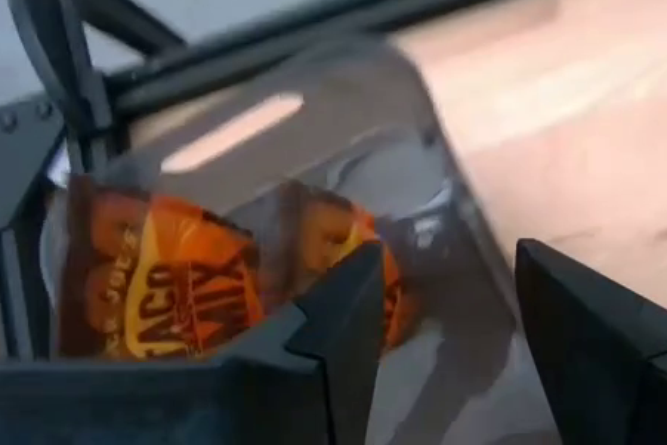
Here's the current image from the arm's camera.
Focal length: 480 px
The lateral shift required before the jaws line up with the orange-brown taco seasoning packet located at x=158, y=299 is 3.3 inches to the left.
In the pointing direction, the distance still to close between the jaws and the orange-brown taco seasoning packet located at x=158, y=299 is 1.1 inches.
